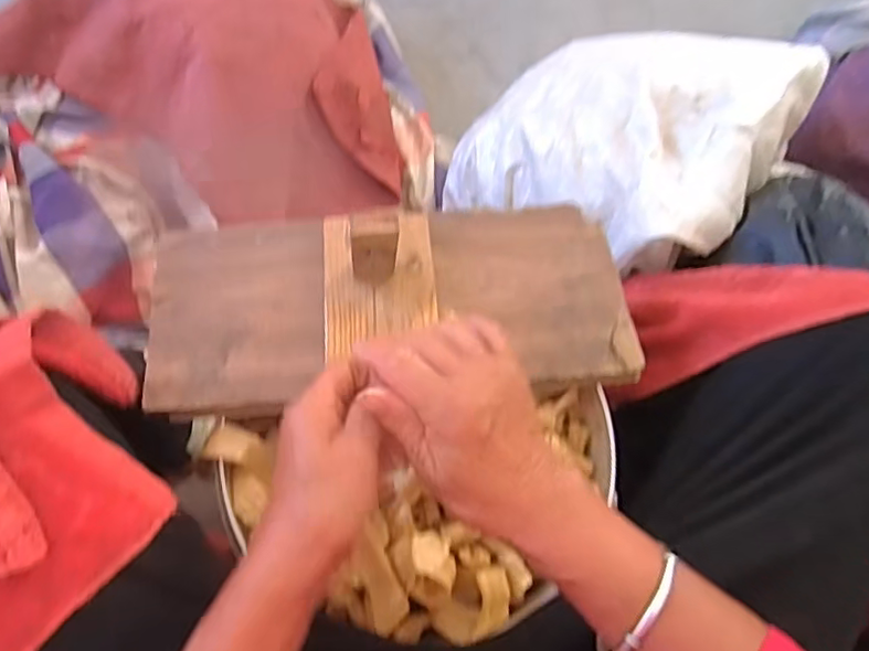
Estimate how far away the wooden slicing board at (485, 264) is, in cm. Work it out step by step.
Opposite edges: (149, 334), (624, 289)
True size: about 38.9 cm
Size in the image = sqrt((624 - 149)^2 + (334 - 289)^2) = 477 px
Focal length: about 620 px
Depth = focal length * true size / size in the image = 620 * 38.9 / 477 = 50.6 cm
